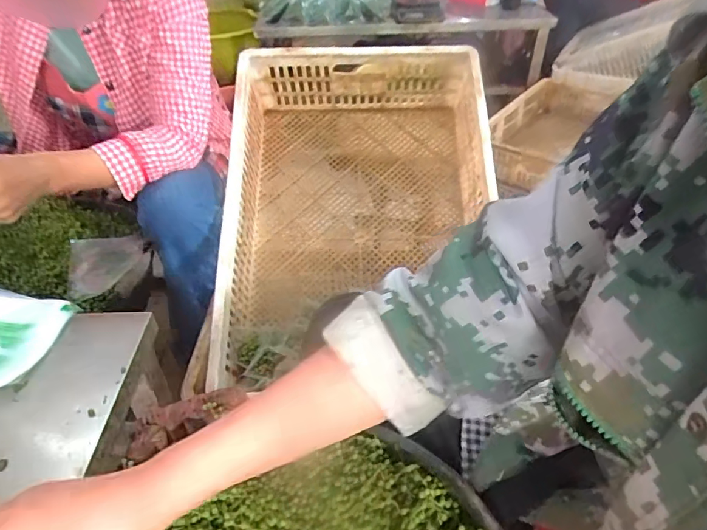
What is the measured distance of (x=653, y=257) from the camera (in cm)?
21.0

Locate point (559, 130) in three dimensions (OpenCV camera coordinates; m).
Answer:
(0.790, -0.513, 1.845)

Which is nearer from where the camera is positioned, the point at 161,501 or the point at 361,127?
the point at 161,501

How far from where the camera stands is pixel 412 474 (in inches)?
16.63

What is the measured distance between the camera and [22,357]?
0.52 meters

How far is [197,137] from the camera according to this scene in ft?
2.50

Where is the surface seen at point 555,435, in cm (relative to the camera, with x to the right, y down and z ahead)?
(16.5, 13.9, 39.4)

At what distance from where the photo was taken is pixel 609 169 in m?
0.24

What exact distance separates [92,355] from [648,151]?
1.756ft

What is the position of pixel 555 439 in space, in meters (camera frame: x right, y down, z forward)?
(0.165, 0.142, 0.393)

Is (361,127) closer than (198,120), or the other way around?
(198,120)

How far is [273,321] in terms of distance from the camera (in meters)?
0.87

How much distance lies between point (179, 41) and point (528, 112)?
1.45 meters

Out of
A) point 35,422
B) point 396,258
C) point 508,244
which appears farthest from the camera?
point 396,258

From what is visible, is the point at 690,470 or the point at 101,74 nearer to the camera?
the point at 690,470

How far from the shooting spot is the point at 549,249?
0.863 ft

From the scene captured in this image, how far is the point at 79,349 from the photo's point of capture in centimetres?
52.4

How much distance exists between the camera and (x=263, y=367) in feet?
2.51

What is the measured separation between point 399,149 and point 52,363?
75.1cm

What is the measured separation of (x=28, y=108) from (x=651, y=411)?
1.03 m

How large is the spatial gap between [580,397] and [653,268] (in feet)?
0.24

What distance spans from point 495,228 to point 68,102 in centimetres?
86.9

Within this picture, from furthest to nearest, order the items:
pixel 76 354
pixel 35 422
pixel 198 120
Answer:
pixel 198 120, pixel 76 354, pixel 35 422
